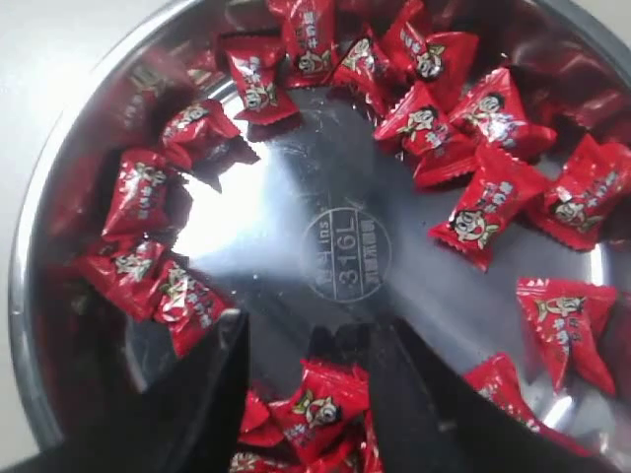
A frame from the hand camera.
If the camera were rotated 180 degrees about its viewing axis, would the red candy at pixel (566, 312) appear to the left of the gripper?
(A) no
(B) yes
B
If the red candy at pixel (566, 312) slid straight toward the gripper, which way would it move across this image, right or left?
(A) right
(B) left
B
